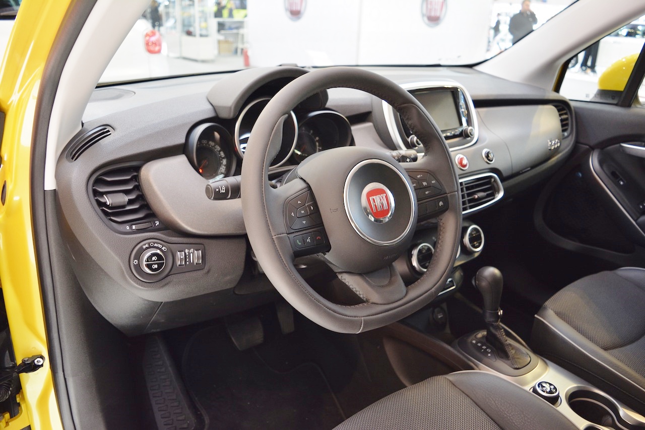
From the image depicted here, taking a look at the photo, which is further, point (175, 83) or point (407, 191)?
point (175, 83)

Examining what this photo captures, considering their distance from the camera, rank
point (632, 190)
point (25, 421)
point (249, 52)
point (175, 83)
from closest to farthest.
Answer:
point (25, 421)
point (175, 83)
point (632, 190)
point (249, 52)

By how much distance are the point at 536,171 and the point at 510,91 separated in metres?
0.37

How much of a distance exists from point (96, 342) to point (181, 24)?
218 inches

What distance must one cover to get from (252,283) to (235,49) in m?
5.03

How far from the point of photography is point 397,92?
115cm

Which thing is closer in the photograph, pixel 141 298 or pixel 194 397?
pixel 141 298

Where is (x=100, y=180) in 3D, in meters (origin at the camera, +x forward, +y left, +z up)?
(1.19, 0.51, 0.08)

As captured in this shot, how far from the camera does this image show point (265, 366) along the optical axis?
201cm

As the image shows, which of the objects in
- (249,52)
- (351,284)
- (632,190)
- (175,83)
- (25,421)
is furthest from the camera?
(249,52)

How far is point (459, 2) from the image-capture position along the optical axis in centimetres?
632

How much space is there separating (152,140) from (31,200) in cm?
30

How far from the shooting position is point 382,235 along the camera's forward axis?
1.07 m

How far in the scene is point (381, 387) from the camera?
71.5 inches

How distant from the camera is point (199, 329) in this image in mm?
2025

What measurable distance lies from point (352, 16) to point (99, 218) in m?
6.04

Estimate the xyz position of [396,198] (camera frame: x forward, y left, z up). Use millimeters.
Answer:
(1110, -159, 36)

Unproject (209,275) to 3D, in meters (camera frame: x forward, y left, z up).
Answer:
(1.29, 0.28, -0.15)

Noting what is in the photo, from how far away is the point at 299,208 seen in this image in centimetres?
104

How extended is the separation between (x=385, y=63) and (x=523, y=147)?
73cm

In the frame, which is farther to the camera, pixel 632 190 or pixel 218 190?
pixel 632 190

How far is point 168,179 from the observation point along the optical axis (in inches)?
48.5

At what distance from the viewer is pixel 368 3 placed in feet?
21.7
